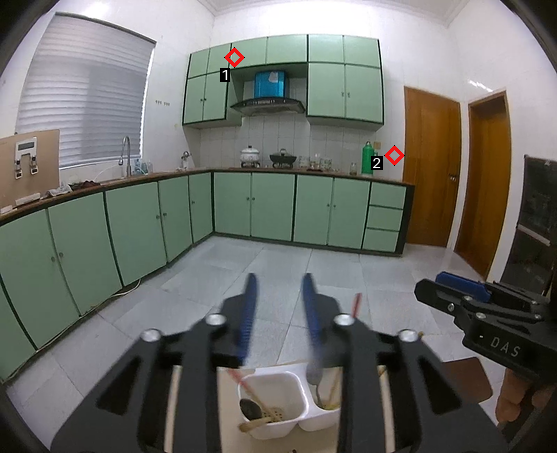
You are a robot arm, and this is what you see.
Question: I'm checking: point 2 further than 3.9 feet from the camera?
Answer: Yes.

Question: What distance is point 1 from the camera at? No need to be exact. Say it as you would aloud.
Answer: Six feet.

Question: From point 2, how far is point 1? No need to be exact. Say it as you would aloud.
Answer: Seven feet.

